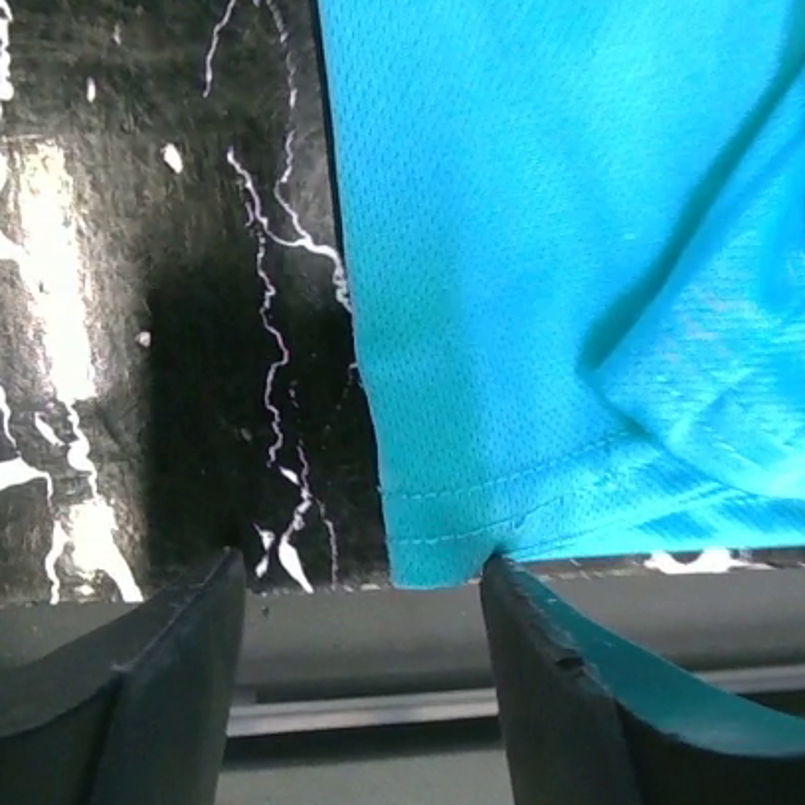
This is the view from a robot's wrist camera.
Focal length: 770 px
For the fingers to line up with the teal cloth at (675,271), the hand should shift fifty-four millimetres to the right.
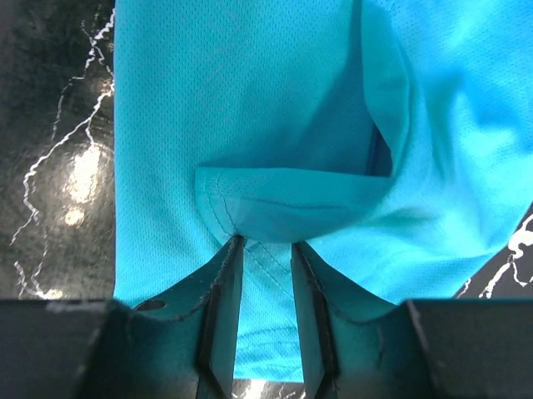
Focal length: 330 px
For the fingers to line up with the teal cloth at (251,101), the hand should shift six millimetres to the left.
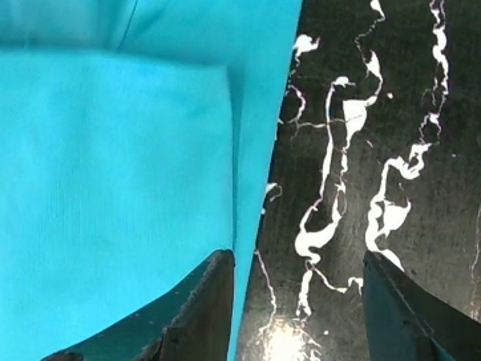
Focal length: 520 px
For the fingers to line up with the teal cloth at (81,51), the hand should shift one hundred thirteen millimetres to the left.
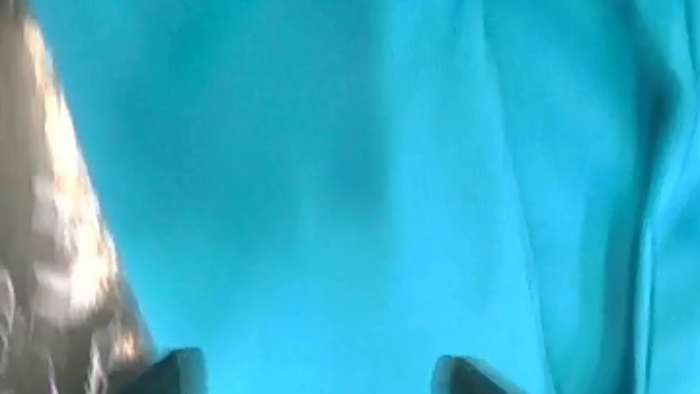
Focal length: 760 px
For the fingers to line up with the teal cloth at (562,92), the hand should shift fifty-four millimetres to the right.
